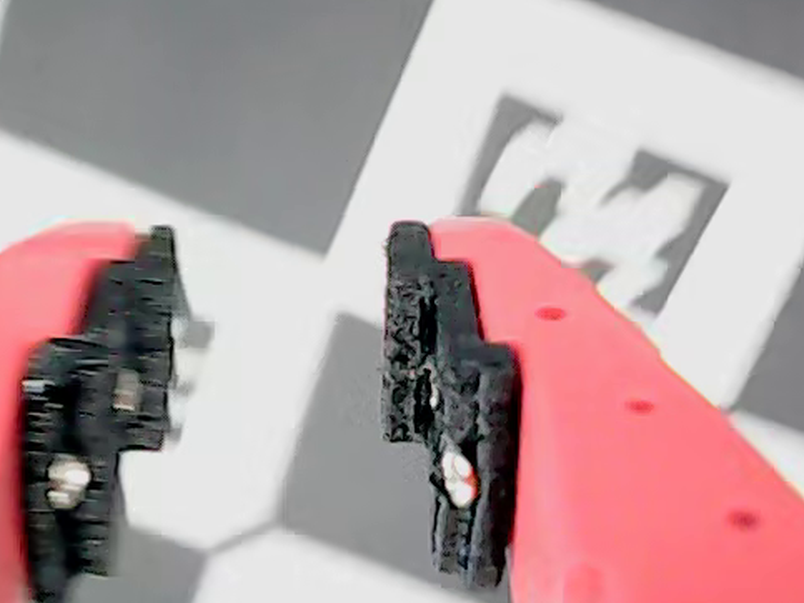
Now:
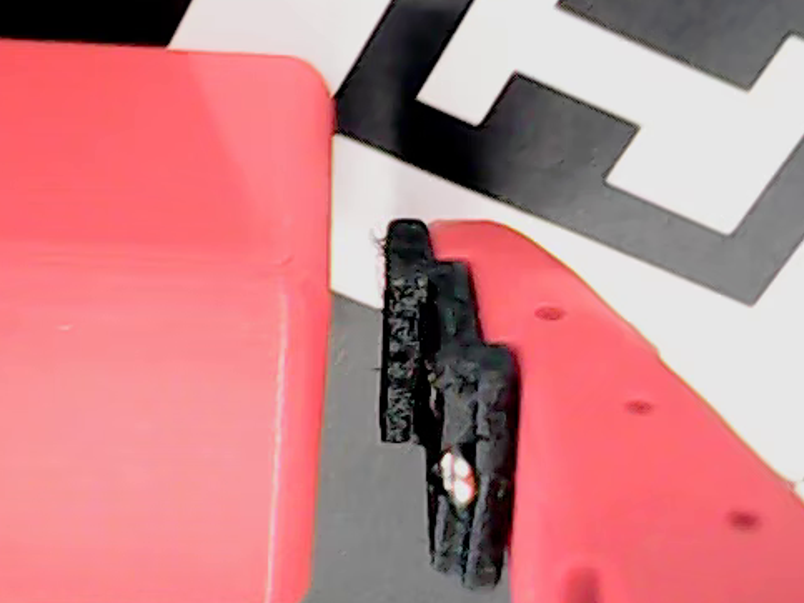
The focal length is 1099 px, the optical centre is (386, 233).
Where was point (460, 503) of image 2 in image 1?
moved
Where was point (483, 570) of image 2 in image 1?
on the gripper
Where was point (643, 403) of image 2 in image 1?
on the gripper
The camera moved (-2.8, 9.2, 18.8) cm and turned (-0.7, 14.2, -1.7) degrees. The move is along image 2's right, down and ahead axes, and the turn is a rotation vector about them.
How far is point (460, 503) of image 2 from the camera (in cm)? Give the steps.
In image 1: it moved, so can't triangulate
Estimated depth ≈ 10.2 cm
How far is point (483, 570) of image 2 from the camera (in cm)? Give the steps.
In image 1: it moves with the camera, so can't triangulate
Estimated depth ≈ 10.3 cm
